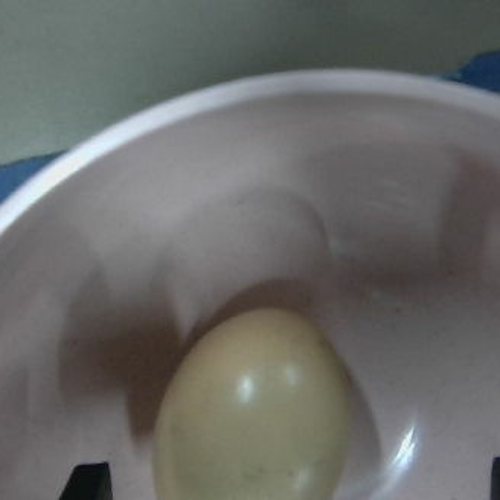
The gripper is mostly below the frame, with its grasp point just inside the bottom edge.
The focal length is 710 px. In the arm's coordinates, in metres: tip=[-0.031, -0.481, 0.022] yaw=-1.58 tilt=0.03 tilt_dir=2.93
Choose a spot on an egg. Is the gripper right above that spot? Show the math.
Egg: at (253, 421)
Going straight down, the gripper lands at: (296, 487)
Offset right in the picture ≈ -0.009 m
Offset up in the picture ≈ 0.020 m
Picture right, in the arm's axes = (cos(yaw), sin(yaw)) = (cos(-1.58), sin(-1.58)) = (-0.009, -1.000)
Picture up, in the arm's axes = (-sin(yaw), cos(yaw)) = (1.000, -0.009)
Move = offset right × picture right + offset up × picture up = -0.009 × (-0.009, -1.000) + 0.020 × (1.000, -0.009) = (0.020, 0.009) m
New position = tip + move = (-0.031, -0.481) + (0.020, 0.009) = (-0.011, -0.472) m
Length of the move = √(0.020² + 0.009²) = 0.022 m
Lined up (within 0.02 m)? 0.022 ≥ 0.02, so no
